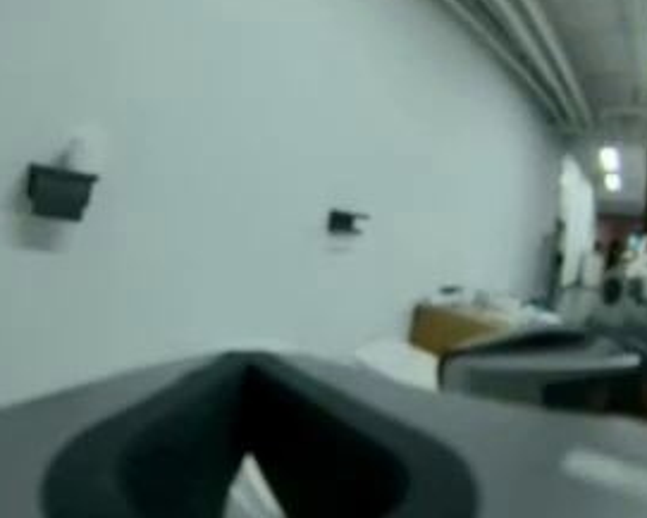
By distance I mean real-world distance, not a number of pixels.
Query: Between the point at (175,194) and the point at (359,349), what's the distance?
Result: ~3.8 ft.
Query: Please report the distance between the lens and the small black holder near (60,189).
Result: ~2.3 ft.
